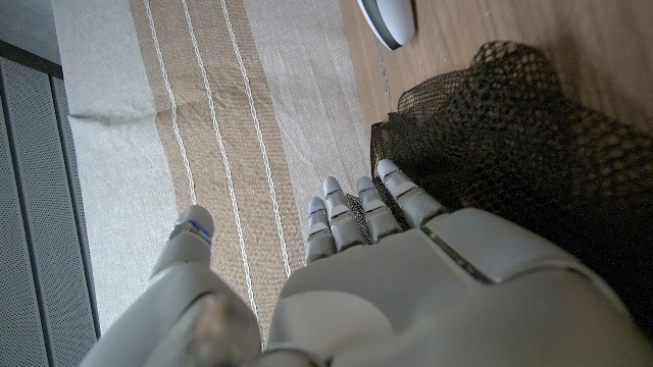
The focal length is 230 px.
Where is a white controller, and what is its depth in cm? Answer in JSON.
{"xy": [388, 18], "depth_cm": 19.3}
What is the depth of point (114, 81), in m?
0.65
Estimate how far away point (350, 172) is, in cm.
58.8
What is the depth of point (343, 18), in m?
0.59
